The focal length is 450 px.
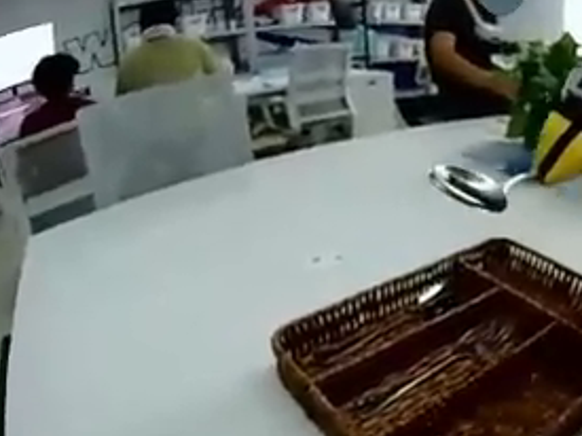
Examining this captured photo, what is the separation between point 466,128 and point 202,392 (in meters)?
1.233

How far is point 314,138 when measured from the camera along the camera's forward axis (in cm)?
300.0

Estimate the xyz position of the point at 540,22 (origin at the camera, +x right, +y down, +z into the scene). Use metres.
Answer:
(3.304, -2.929, 5.149)

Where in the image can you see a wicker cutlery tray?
(464, 377)

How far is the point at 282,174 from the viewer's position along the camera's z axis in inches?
41.55

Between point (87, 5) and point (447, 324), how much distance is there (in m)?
4.934

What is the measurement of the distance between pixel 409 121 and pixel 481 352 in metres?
1.559

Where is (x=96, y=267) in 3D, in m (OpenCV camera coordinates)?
(-0.349, 0.075, 0.742)

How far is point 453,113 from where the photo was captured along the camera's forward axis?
1.679m

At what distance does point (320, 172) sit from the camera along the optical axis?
1.040 m

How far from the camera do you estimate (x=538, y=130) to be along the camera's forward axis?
0.785m

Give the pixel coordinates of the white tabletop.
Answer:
(185, 331)

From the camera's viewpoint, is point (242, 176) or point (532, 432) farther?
point (242, 176)

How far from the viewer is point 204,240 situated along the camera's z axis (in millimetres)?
776

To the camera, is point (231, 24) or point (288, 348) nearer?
point (288, 348)

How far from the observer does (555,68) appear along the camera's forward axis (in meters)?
0.752

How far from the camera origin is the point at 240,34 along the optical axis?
4.720m

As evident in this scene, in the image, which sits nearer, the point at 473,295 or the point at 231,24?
the point at 473,295

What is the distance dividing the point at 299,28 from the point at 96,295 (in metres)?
4.829
